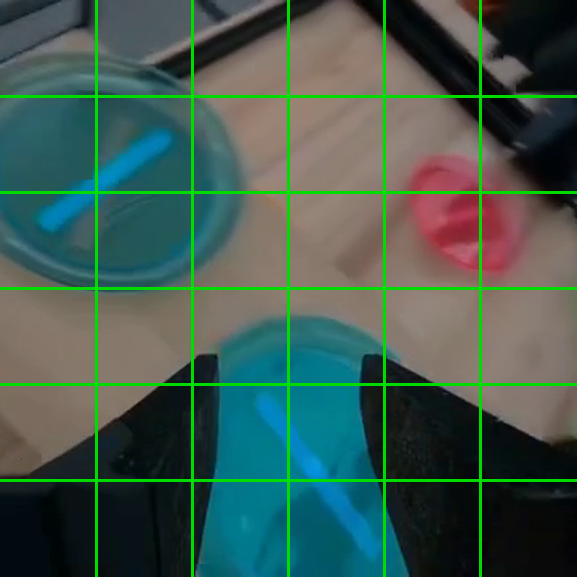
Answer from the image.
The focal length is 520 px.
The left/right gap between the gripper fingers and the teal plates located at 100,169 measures 10 cm to the left.
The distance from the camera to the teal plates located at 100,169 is 30 cm.
